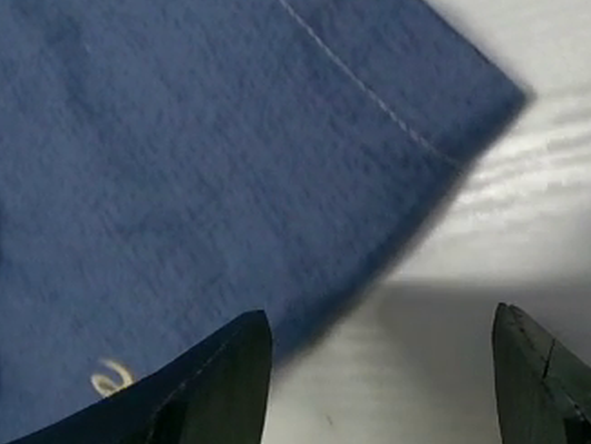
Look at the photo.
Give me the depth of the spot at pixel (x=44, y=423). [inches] around 8.4 in
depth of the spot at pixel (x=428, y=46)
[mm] around 138 mm
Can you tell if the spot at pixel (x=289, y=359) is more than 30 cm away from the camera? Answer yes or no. no
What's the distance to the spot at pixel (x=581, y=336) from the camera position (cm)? around 12.7 cm
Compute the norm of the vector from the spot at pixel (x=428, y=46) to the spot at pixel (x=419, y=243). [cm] around 4.0 cm
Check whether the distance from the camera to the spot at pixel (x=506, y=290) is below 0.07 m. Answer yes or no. no
